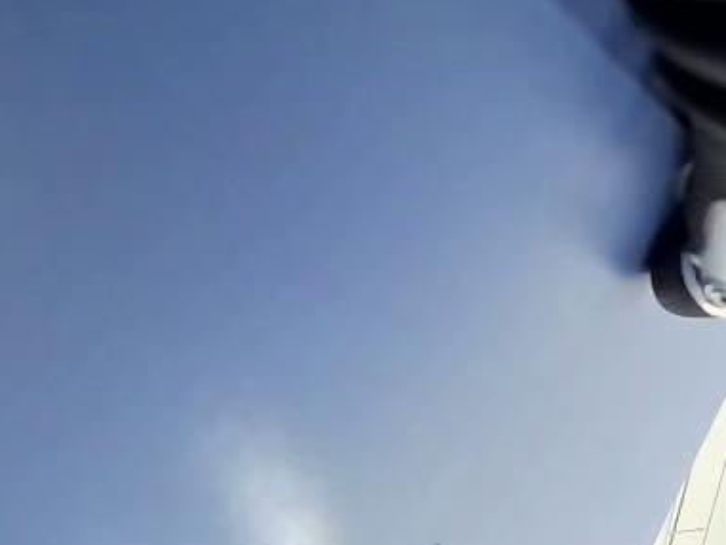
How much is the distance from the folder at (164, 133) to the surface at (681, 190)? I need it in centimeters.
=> Around 7.8 centimeters
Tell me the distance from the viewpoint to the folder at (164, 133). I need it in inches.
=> Around 2.2 inches
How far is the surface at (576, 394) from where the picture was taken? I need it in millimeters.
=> Around 105 millimeters
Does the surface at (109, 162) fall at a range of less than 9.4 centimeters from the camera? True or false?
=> True
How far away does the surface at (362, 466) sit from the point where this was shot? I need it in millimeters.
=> Around 83 millimeters
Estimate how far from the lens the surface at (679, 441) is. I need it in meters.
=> Around 0.133 meters
